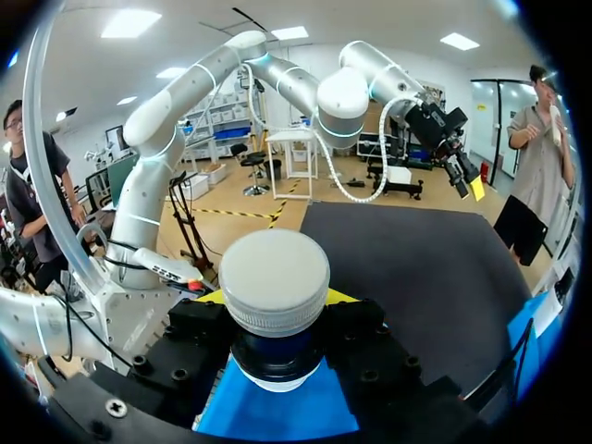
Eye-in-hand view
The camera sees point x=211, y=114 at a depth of 390.3 cm.
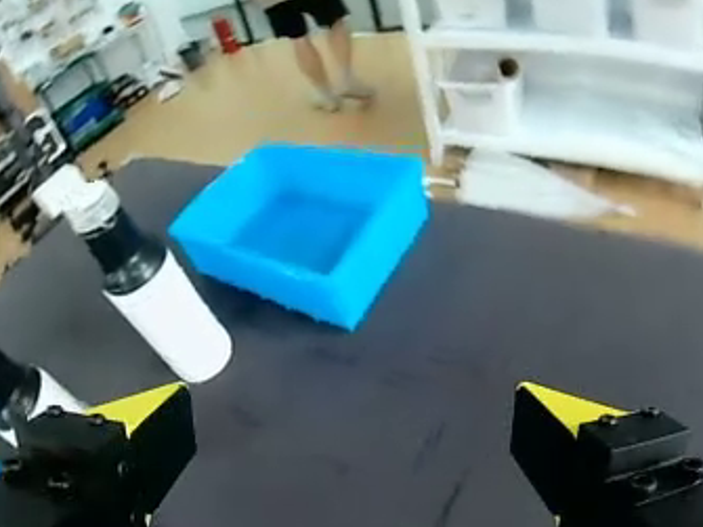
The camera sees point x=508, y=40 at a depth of 122.3 cm.
